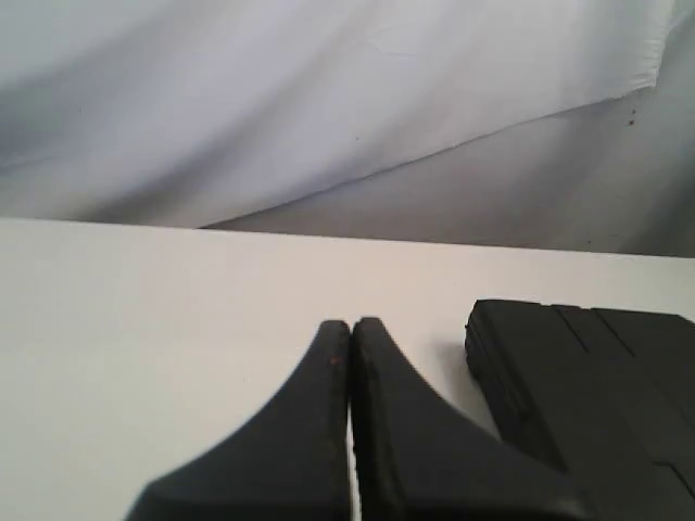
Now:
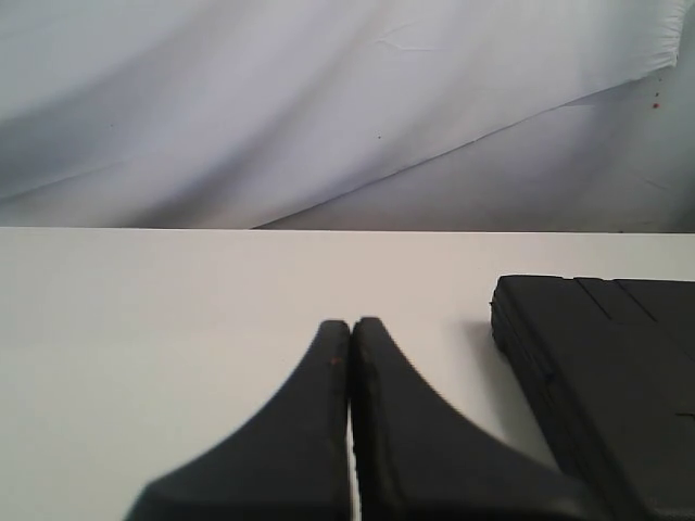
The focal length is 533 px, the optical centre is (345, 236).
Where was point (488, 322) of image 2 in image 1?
[461, 346]
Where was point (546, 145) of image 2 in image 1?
[524, 156]
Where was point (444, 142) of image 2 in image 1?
[424, 147]
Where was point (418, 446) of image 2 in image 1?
on the gripper
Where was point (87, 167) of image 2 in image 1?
[51, 150]
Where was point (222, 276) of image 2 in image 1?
[192, 281]
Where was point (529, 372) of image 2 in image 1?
[502, 404]
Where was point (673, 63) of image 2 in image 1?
[653, 84]
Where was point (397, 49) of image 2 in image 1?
[383, 50]
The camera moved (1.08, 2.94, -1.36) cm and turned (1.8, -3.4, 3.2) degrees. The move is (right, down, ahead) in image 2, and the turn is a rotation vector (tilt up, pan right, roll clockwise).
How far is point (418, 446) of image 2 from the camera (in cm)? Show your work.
Same point in image 1: it moves with the camera, so can't triangulate
Depth ~ 6.7 cm
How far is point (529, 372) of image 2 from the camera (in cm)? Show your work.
Same point in image 1: (502, 404)
Lens distortion: small
Without the rotation = (502, 404) rotated by (-1.8, 3.4, -3.2) degrees = (549, 416)
Parallax in y = 416 - 372 = 44 px
Pixels from centre = 416 - 236 = 180 px
Depth = (focal length * move down - pixels from centre * move ahead) / parallax = (533 * 2.94 - 180 * (-1.36)) / 44 = (1567.02 - (-244.8)) / 44 = 1811.82 / 44 = 41.2 cm
